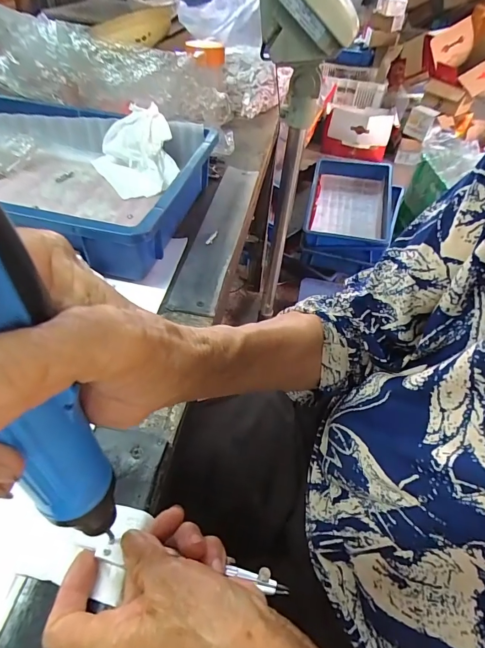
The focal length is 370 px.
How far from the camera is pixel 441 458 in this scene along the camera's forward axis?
0.608 feet

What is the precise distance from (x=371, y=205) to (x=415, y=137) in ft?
4.260

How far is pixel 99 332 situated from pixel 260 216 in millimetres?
1243

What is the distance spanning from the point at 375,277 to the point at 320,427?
0.157m

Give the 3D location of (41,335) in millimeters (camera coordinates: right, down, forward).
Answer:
(-52, 3, 94)

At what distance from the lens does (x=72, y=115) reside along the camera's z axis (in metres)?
0.595

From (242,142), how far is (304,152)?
2.011 meters

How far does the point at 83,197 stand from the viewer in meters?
0.525

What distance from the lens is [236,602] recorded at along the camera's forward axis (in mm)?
167

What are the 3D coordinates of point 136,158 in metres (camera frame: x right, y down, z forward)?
(-0.162, -0.252, 0.561)

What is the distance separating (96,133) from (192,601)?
64.3 cm

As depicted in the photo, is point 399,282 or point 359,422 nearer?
point 399,282

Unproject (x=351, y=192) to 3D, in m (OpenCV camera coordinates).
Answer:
(0.456, -0.552, 1.541)

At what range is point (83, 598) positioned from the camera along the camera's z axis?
7.86 inches

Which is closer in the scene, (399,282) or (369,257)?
(399,282)

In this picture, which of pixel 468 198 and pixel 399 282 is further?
pixel 399 282

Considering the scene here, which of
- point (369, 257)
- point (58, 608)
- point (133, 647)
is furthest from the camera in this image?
point (369, 257)

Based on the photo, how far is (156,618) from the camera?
6.52 inches

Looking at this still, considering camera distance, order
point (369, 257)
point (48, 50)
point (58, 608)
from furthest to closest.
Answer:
point (369, 257) → point (48, 50) → point (58, 608)

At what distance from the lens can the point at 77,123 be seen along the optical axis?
1.937 ft

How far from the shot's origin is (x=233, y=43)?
79.0cm

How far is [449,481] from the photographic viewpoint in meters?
0.180

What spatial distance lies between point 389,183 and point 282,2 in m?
1.028
